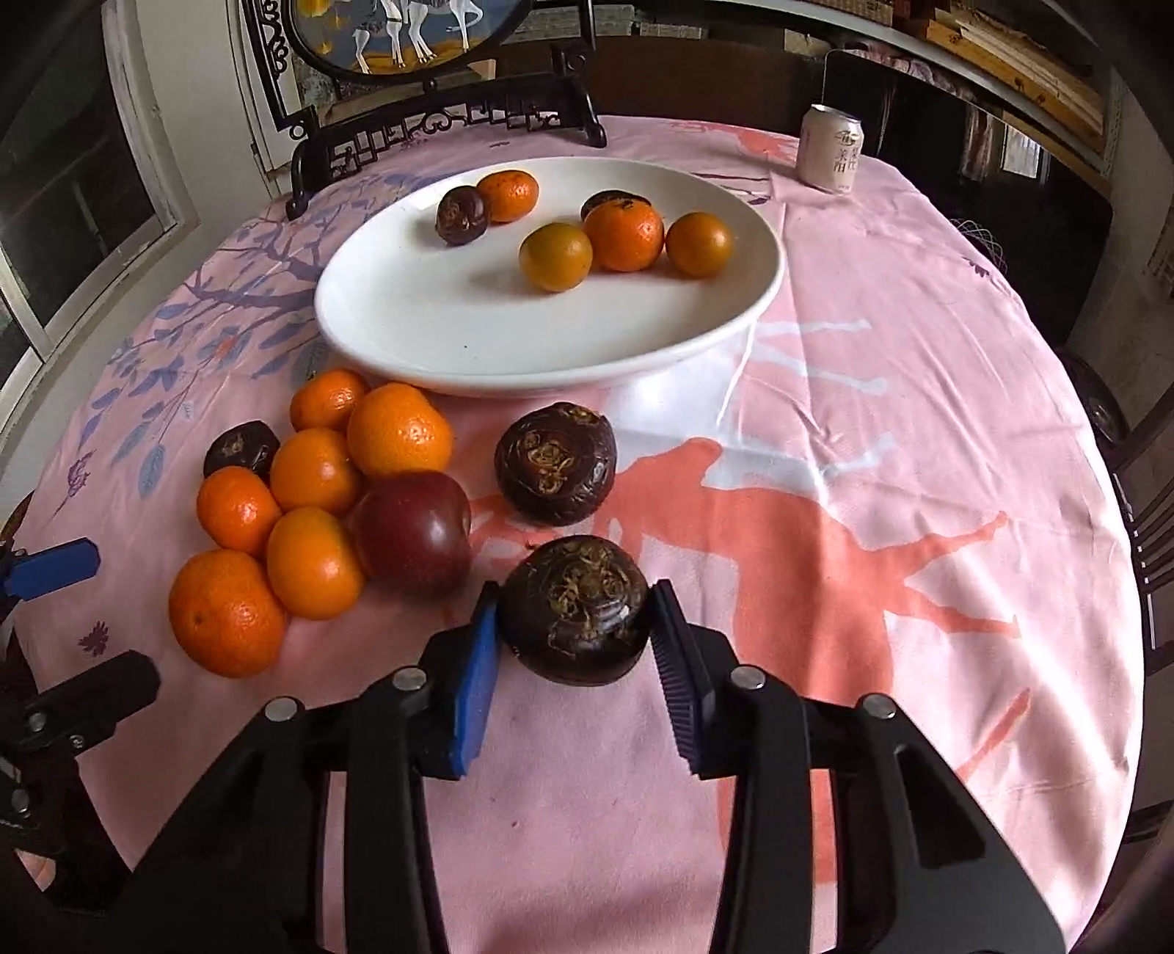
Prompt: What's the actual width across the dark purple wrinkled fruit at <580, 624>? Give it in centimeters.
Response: about 3.5 centimeters

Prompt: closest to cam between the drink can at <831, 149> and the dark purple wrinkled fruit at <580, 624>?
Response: the dark purple wrinkled fruit

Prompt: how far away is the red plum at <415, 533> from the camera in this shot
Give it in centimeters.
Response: about 11.9 centimeters

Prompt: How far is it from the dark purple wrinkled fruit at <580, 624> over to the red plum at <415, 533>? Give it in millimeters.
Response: about 53 millimeters

